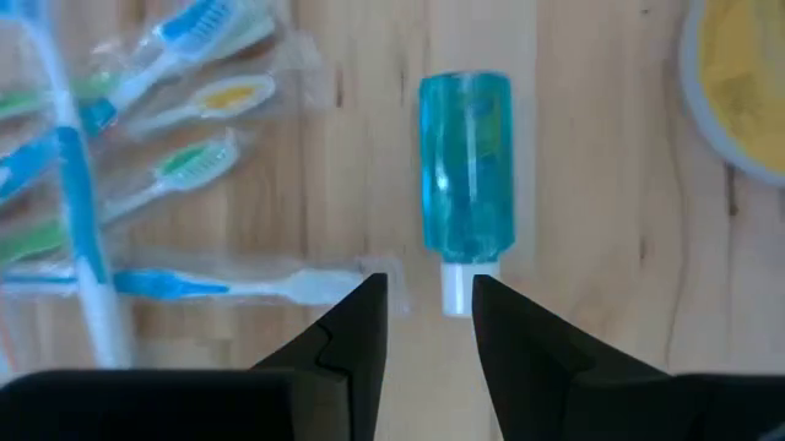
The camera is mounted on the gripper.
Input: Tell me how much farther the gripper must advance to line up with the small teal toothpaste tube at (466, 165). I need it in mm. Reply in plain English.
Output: Along where the gripper points, the separation between its tips and the small teal toothpaste tube at (466, 165) is 46mm.
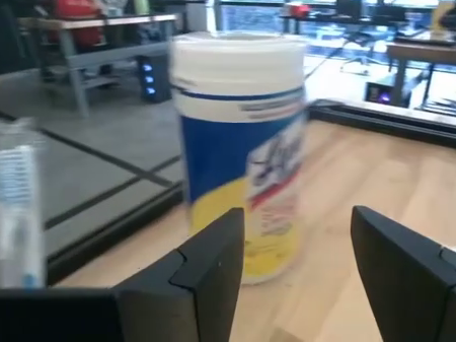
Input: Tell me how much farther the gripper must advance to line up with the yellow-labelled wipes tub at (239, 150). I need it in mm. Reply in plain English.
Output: Along where the gripper points, the separation between its tips and the yellow-labelled wipes tub at (239, 150) is 131mm.
